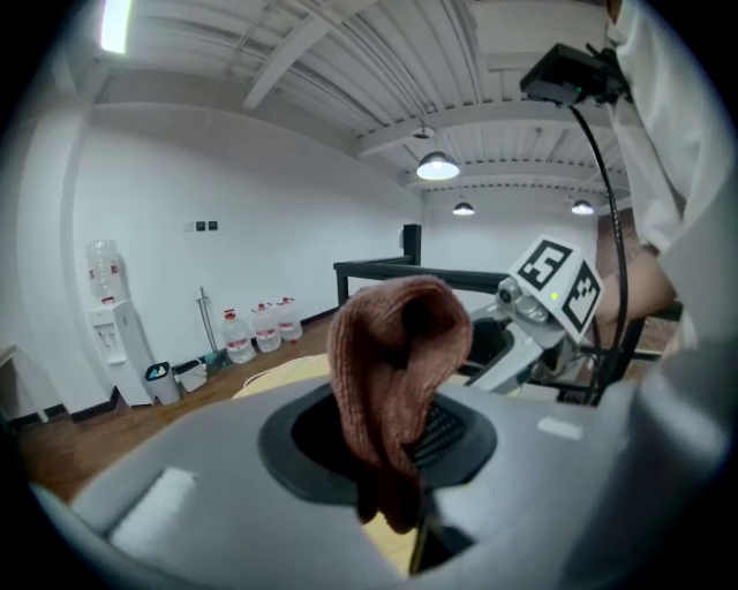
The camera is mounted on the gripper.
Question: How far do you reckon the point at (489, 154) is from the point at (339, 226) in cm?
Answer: 280

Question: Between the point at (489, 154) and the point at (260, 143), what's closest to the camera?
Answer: point at (260, 143)

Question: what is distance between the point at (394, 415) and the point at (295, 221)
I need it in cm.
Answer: 210

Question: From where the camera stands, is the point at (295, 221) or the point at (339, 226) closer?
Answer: point at (295, 221)

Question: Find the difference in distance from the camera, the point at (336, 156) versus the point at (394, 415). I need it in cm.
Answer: 192

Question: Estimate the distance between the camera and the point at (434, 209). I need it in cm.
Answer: 379

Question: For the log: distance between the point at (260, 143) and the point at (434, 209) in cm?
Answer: 364

